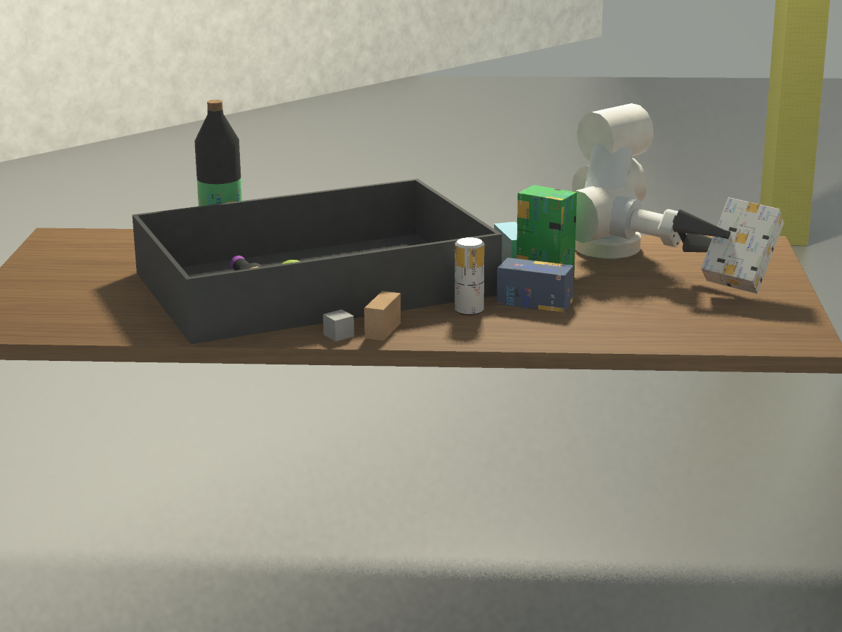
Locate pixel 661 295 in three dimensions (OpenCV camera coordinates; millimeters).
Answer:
(451, -39, 2890)

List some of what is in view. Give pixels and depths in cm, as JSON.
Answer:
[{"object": "block", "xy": [338, 325], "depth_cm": 268.1}]

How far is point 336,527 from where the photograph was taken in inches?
130.96

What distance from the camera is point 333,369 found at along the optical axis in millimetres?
4123

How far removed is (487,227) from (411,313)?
0.231m

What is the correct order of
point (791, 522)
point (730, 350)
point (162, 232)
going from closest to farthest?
point (730, 350), point (162, 232), point (791, 522)

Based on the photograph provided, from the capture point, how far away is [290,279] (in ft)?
8.902

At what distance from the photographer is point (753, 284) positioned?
110.44 inches

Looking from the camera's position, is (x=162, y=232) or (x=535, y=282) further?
(x=162, y=232)

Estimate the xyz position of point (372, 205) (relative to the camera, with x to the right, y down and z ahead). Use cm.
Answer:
(-9.9, -22.7, 316.7)

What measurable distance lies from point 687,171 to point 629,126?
2.946 meters

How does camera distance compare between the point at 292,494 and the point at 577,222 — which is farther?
the point at 292,494

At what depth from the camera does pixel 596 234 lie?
9.643 feet

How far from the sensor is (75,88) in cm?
620.2

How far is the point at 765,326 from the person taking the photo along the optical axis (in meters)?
2.739

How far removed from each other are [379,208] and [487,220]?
218.0 cm

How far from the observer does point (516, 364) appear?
264.3cm

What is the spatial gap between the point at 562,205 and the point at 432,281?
11.33 inches
